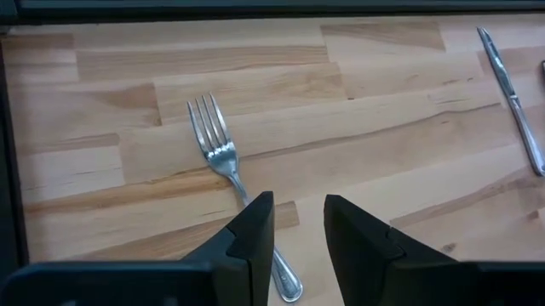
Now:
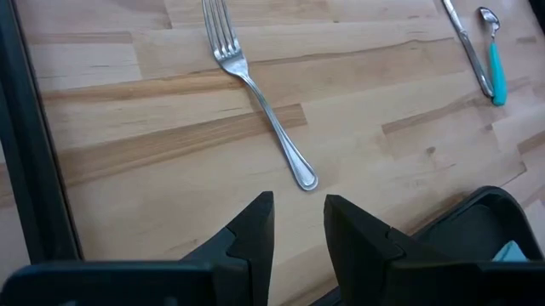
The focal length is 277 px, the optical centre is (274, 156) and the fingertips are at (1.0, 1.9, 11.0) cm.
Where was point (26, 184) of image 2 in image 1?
out of view
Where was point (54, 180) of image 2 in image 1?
out of view
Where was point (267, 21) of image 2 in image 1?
[268, 106]
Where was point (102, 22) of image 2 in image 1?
[91, 124]
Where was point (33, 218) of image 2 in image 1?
out of view
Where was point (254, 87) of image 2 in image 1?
[242, 186]
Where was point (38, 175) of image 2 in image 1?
out of view
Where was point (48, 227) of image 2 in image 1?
out of view
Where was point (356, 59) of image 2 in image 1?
[369, 141]
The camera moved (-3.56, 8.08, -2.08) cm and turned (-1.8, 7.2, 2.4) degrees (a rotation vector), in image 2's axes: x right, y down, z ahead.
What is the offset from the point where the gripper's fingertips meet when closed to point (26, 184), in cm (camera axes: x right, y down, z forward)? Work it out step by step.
Match in image 1: out of view, so can't triangulate
Depth ≈ 16.7 cm
Right of the camera ≈ -15.2 cm
Down from the camera ≈ 1.7 cm
Offset = (right, down, depth) - fingertips = (-15.2, 1.7, 16.7) - (1.0, 1.9, 11.0) = (-16.2, -0.2, 5.7) cm
Between the fingers? no
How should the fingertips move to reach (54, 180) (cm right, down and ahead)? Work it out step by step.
Match in image 1: out of view, so can't triangulate
Depth ≈ 17.4 cm
Right of the camera ≈ -14.0 cm
Down from the camera ≈ 1.5 cm
Offset = (right, down, depth) - fingertips = (-14.0, 1.5, 17.4) - (1.0, 1.9, 11.0) = (-15.0, -0.4, 6.4) cm
Between the fingers? no
